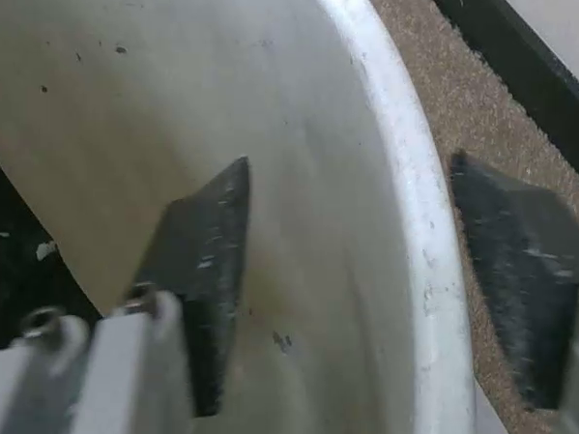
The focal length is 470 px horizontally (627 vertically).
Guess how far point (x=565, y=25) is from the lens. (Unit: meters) 0.344 m.
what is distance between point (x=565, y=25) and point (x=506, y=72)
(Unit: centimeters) 7.2 cm.
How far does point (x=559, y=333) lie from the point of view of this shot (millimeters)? 87 mm.
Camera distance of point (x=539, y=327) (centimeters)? 9.0 cm.
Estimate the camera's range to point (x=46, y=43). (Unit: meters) 0.185 m.
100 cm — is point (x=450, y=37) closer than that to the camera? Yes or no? Yes.
